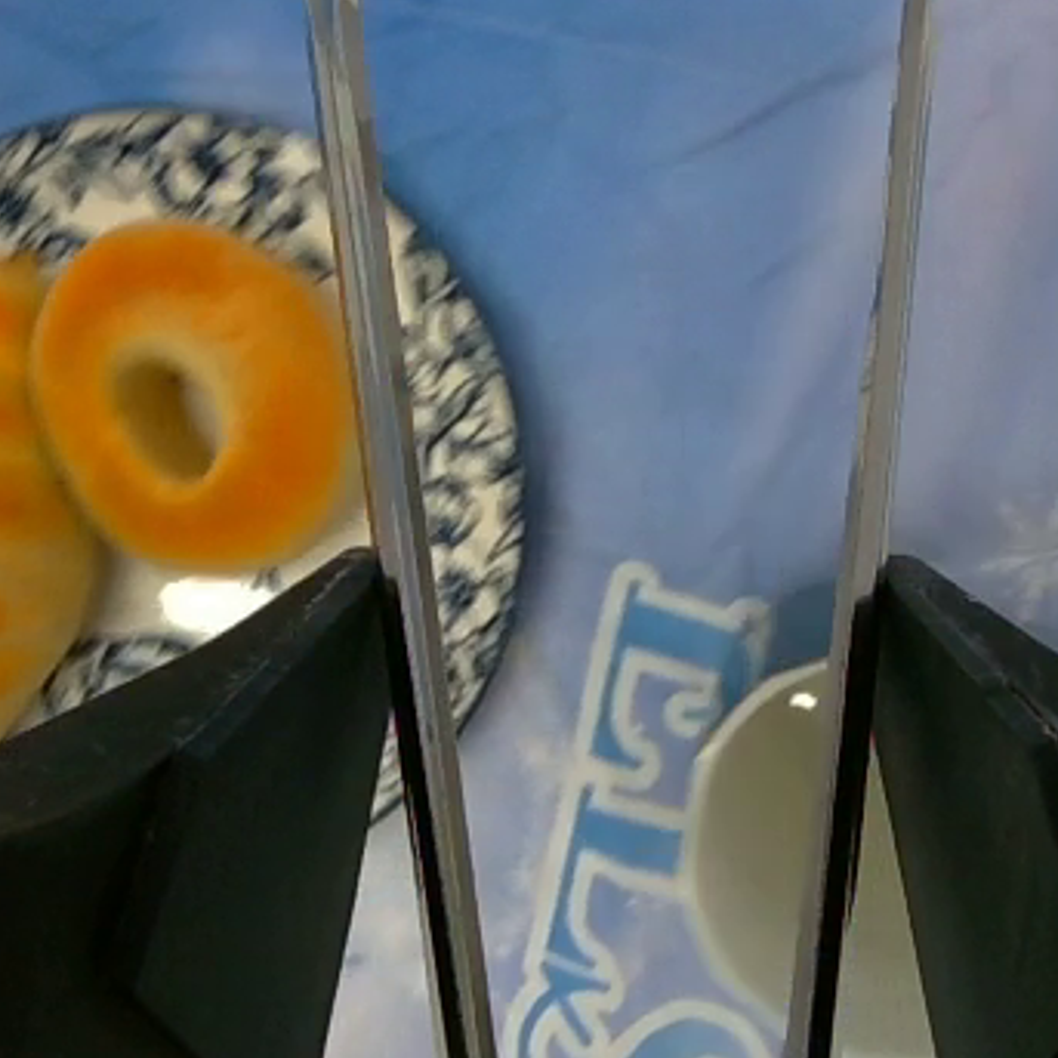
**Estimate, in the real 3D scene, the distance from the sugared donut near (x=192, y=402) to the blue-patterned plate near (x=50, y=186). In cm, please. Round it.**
They're about 8 cm apart.

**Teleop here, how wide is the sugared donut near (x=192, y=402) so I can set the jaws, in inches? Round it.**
Best guess: 3 in.

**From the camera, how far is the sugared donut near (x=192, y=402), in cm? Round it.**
About 31 cm.

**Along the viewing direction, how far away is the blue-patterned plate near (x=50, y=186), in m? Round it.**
0.34 m, roughly.

